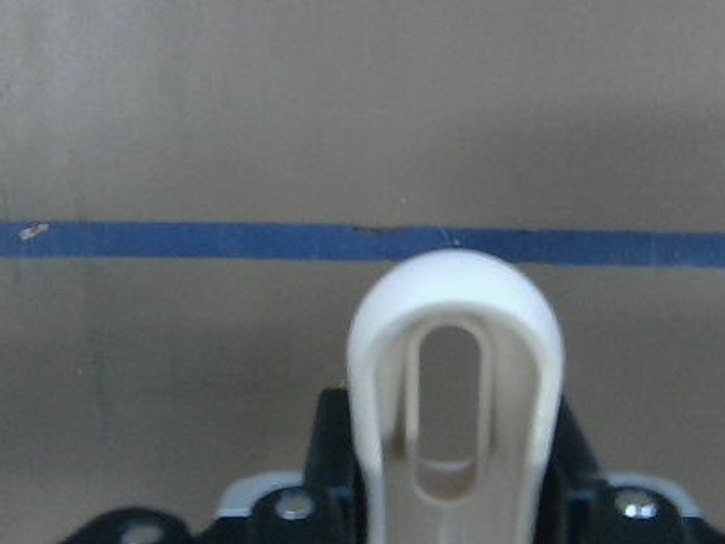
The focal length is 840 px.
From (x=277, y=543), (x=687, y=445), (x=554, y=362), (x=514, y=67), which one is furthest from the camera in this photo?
(x=687, y=445)

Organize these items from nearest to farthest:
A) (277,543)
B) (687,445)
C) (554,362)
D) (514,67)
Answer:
(277,543), (554,362), (514,67), (687,445)

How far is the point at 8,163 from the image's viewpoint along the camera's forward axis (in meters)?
0.222

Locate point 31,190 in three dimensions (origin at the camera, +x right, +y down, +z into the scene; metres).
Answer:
(-0.088, -0.022, 0.224)

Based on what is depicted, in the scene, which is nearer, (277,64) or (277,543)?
(277,543)

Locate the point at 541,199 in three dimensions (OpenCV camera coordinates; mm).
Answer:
(47, -19, 219)

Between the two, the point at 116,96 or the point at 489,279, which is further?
the point at 116,96

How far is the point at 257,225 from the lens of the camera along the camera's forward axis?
224 millimetres

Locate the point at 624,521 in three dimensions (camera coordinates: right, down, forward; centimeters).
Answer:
(3.2, 3.1, 10.3)

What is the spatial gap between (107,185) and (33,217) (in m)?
0.022

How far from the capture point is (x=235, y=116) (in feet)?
0.713

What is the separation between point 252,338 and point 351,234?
0.132ft

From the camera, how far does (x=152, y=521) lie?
0.106 m

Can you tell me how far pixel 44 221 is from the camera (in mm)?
225

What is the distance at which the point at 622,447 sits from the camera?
23.5cm

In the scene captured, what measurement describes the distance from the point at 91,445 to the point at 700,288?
0.571ft

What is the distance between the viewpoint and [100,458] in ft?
0.789

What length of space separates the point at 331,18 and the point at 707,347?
5.27 inches

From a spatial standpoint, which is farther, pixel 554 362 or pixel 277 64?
pixel 277 64

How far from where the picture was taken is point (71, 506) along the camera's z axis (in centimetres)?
24.4

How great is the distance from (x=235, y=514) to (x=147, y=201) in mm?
126

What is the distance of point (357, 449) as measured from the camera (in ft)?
0.443

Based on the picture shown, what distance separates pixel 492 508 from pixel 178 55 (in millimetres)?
136
